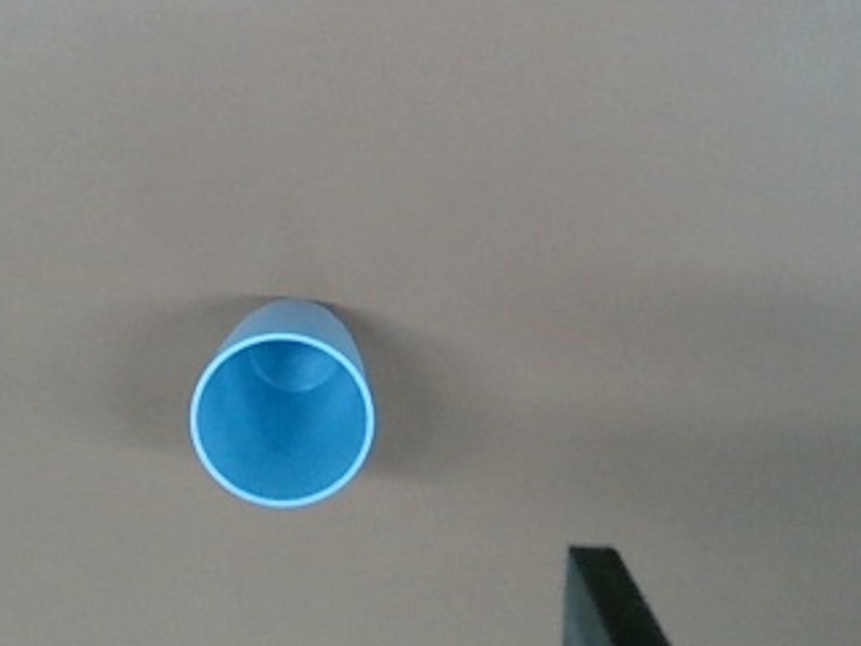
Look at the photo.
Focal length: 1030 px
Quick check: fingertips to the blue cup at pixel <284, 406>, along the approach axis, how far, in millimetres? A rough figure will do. Moving straight along its axis, the tool tip reaches the level of the blue cup at pixel <284, 406> after 354 millimeters.
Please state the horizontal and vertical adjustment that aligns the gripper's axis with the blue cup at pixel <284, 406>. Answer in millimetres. The sideways and vertical offset from the gripper's axis to the blue cup at pixel <284, 406> is 14 millimeters to the left and 89 millimeters down.
